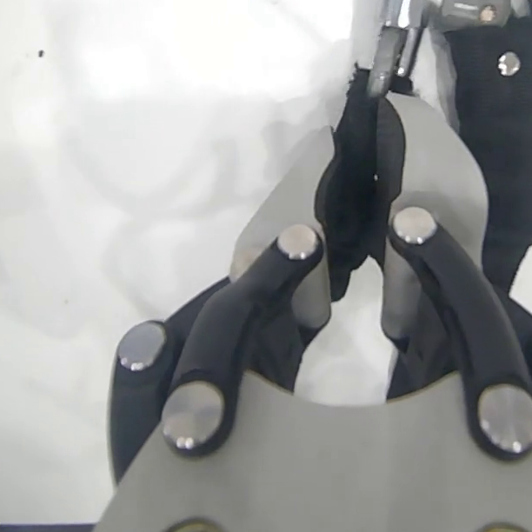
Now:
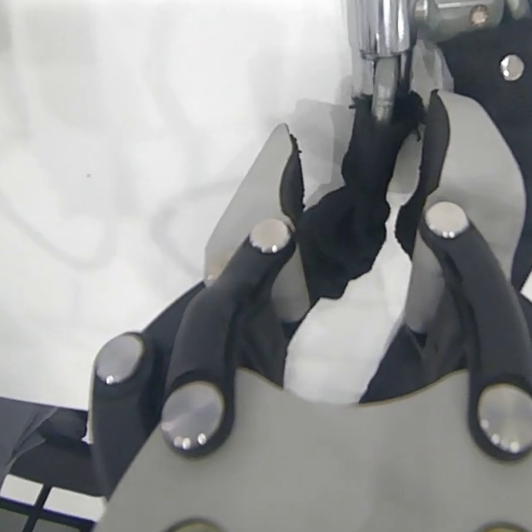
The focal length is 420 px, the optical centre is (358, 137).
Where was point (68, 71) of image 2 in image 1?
[26, 217]
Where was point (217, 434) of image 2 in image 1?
on the gripper
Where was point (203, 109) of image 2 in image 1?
[149, 221]
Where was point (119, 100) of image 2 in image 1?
[75, 230]
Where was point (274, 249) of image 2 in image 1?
moved
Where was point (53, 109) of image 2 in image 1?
[22, 251]
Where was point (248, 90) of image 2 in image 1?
[182, 196]
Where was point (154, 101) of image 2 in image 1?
[105, 224]
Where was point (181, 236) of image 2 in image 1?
hidden
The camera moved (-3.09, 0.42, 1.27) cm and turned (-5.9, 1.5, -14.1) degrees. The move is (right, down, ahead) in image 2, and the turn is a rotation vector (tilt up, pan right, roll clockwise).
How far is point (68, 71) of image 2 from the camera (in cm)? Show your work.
Same point in image 1: (26, 217)
Lens distortion: too large to triangulate
Depth ≈ 12.1 cm
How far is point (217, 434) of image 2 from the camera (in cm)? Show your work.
Same point in image 1: it moves with the camera, so can't triangulate
Depth ≈ 5.5 cm
